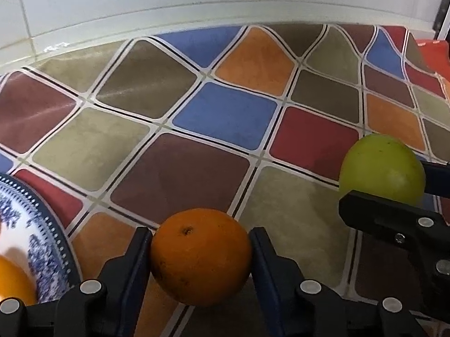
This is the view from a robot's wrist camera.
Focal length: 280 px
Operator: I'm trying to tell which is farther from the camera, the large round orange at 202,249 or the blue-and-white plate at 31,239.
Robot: blue-and-white plate
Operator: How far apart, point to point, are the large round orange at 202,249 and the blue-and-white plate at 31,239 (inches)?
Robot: 3.8
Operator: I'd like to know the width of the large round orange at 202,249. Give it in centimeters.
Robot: 3.9
